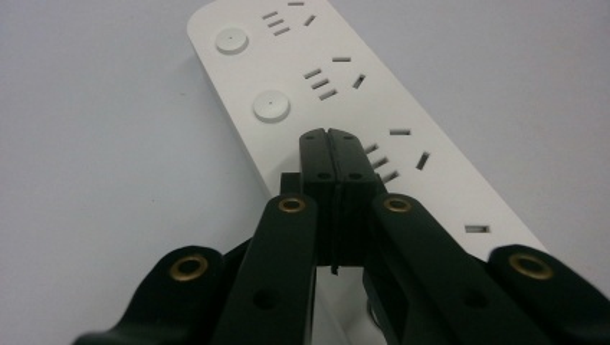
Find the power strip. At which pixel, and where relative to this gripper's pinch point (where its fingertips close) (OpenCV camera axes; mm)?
(346, 108), offset (11, -21, 15)

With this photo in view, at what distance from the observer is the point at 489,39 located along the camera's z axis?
0.175 m

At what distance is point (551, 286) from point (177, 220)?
132 millimetres

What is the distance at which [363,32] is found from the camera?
18.3 cm

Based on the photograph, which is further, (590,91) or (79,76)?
(79,76)

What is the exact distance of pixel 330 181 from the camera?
8.1 centimetres

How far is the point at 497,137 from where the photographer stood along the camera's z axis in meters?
0.148

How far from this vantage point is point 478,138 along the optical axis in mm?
148

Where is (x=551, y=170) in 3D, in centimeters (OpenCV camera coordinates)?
(11.1, -0.1, 13.9)

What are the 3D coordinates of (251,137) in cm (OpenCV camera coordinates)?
(-2.1, -1.4, 12.0)

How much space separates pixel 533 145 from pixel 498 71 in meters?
0.046

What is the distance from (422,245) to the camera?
6.3 cm

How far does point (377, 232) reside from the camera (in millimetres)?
72

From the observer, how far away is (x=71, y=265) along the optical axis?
134mm

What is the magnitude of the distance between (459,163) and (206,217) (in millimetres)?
106

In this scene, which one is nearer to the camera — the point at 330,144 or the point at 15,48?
the point at 330,144

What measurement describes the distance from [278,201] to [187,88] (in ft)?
0.411

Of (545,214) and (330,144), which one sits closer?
(330,144)
